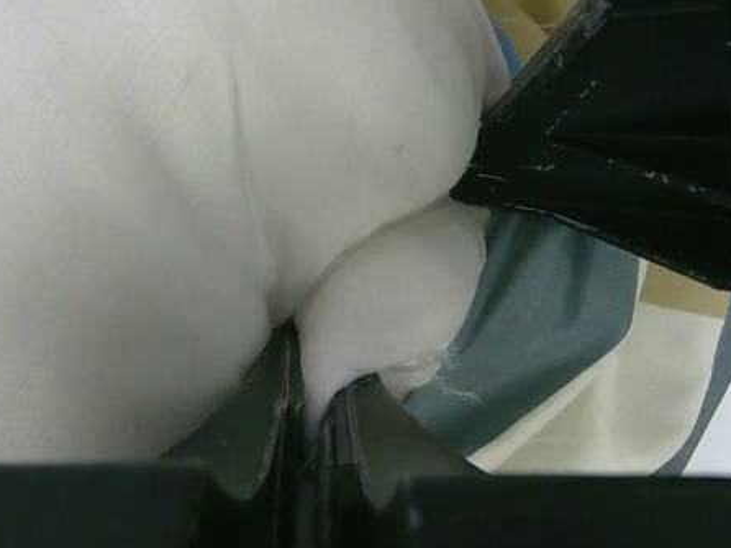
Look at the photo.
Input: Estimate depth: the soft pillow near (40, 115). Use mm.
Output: 95 mm.
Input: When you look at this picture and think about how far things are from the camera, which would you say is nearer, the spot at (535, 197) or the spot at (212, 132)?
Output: The spot at (212, 132).
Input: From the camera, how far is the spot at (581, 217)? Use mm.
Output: 151 mm.
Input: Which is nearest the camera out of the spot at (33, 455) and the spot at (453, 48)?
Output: The spot at (33, 455).
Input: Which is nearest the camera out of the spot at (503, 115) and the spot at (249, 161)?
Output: The spot at (249, 161).
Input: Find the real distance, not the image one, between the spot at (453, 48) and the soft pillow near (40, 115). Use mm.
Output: 75 mm.
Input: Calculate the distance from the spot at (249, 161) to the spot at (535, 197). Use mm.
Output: 77 mm.
